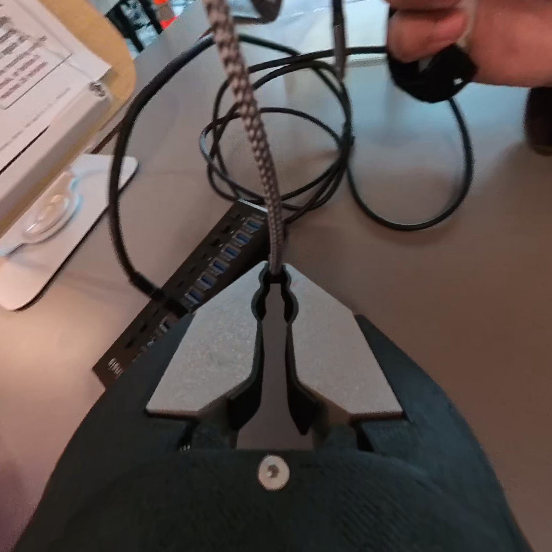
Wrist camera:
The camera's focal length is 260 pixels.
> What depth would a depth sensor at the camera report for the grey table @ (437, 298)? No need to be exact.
Approx. 6 in
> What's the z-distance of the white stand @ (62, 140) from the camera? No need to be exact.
Approx. 9 in
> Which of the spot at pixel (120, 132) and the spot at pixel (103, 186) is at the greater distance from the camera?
The spot at pixel (103, 186)
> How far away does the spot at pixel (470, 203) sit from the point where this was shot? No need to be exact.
Approx. 7 in
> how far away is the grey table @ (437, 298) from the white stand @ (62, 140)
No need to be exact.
Approx. 12 in
